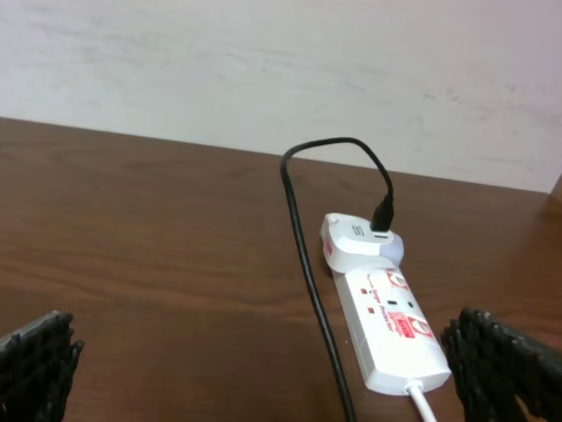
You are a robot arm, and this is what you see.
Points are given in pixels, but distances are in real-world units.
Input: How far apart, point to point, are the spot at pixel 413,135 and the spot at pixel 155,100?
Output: 0.414 meters
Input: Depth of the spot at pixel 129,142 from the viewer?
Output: 0.562 meters
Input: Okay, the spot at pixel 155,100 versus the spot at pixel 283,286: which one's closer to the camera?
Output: the spot at pixel 283,286
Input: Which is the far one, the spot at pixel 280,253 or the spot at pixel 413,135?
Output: the spot at pixel 413,135
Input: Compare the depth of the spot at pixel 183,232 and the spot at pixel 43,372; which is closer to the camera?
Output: the spot at pixel 43,372
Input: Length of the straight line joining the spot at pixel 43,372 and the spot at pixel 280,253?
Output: 0.325 meters
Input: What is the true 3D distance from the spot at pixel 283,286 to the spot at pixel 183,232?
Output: 0.123 meters
